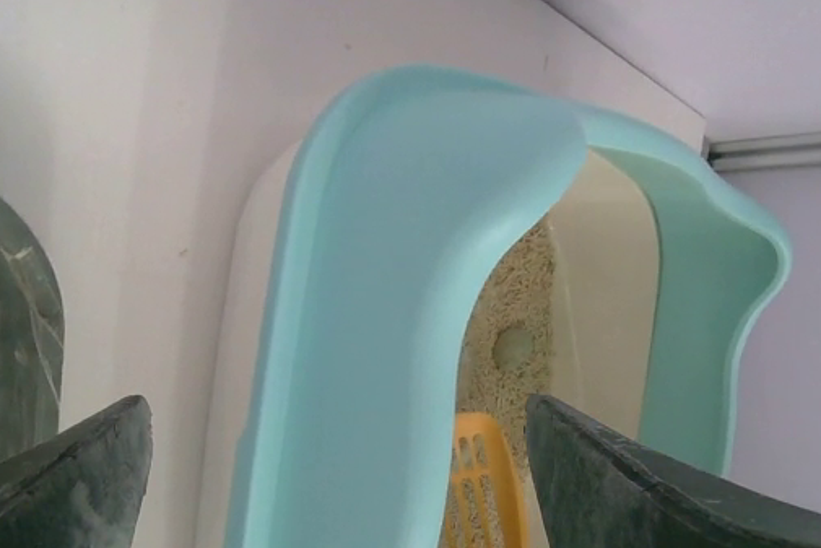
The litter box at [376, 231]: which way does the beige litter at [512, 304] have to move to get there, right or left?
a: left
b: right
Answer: a
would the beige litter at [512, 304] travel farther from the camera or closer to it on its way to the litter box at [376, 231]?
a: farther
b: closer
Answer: b
